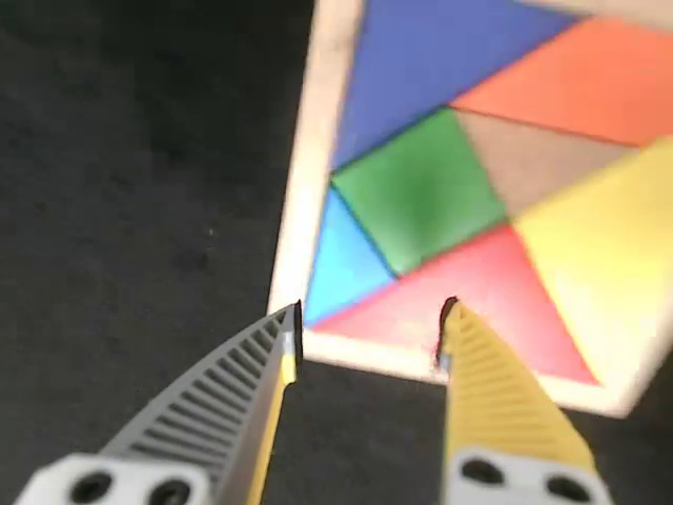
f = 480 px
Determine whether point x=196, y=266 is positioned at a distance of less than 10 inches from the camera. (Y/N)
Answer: Y
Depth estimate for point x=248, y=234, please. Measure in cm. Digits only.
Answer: 14.8
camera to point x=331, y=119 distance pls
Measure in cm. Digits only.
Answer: 12.6
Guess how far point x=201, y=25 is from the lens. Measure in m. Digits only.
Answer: 0.123
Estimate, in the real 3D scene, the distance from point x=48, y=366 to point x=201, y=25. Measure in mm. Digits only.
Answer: 135
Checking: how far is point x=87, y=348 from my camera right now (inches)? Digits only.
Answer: 6.8
